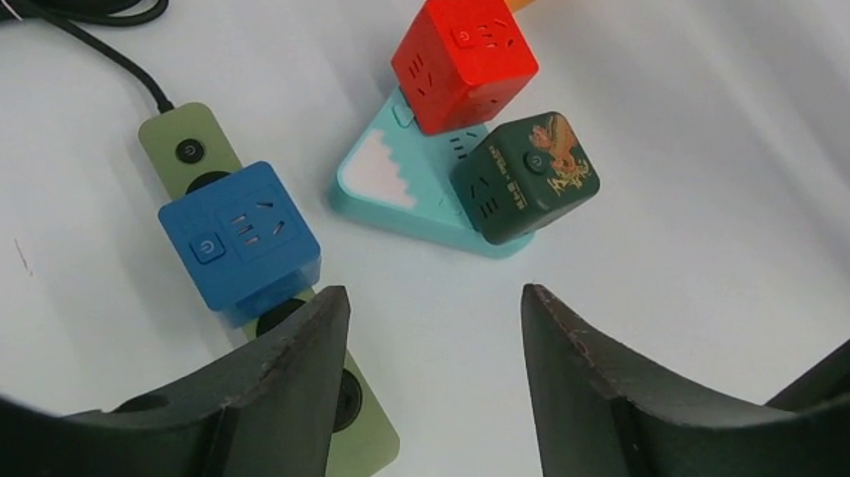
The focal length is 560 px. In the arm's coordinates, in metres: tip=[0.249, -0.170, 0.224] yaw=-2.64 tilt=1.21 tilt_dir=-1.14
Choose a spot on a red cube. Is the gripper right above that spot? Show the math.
Red cube: at (465, 60)
Where the gripper would land: (371, 367)
Error right in the picture ≈ 0.040 m
Error up in the picture ≈ 0.162 m
Picture right, in the arm's axes = (cos(yaw), sin(yaw)) = (cos(-2.64), sin(-2.64)) = (-0.877, -0.481)
Picture up, in the arm's axes = (-sin(yaw), cos(yaw)) = (0.481, -0.877)
Move = error right × picture right + error up × picture up = 0.040 × (-0.877, -0.481) + 0.162 × (0.481, -0.877) = (0.043, -0.161) m
New position = tip + move = (0.249, -0.170) + (0.043, -0.161) = (0.292, -0.331) m
Length of the move = √(0.043² + (-0.161)²) = 0.167 m
Lined up (within 0.02 m)? 0.167 ≥ 0.02, so no
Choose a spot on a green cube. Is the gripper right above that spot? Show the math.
Green cube: at (527, 174)
Where the gripper would land: (371, 367)
Error right in the picture ≈ 0.074 m
Error up in the picture ≈ 0.096 m
Picture right, in the arm's axes = (cos(yaw), sin(yaw)) = (cos(-2.64), sin(-2.64)) = (-0.877, -0.481)
Picture up, in the arm's axes = (-sin(yaw), cos(yaw)) = (0.481, -0.877)
Move = error right × picture right + error up × picture up = 0.074 × (-0.877, -0.481) + 0.096 × (0.481, -0.877) = (-0.019, -0.120) m
New position = tip + move = (0.249, -0.170) + (-0.019, -0.120) = (0.230, -0.290) m
Length of the move = √((-0.019)² + (-0.120)²) = 0.121 m
Lined up (within 0.02 m)? 0.121 ≥ 0.02, so no
